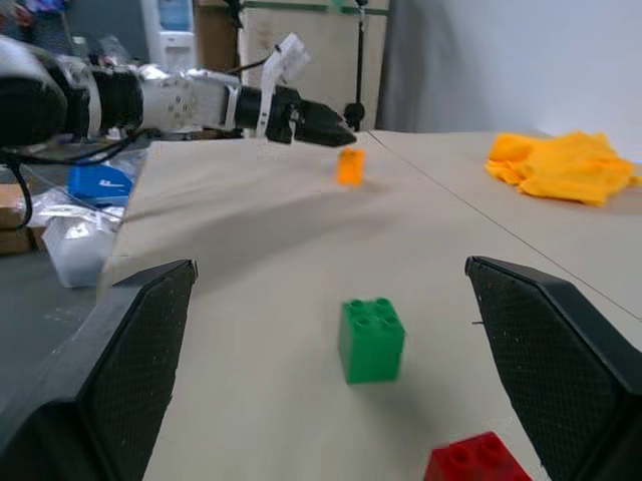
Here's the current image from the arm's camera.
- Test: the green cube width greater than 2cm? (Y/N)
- Y
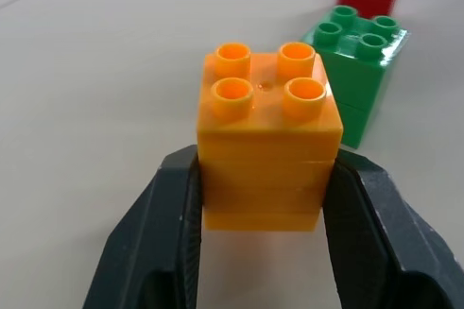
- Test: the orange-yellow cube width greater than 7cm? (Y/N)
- N
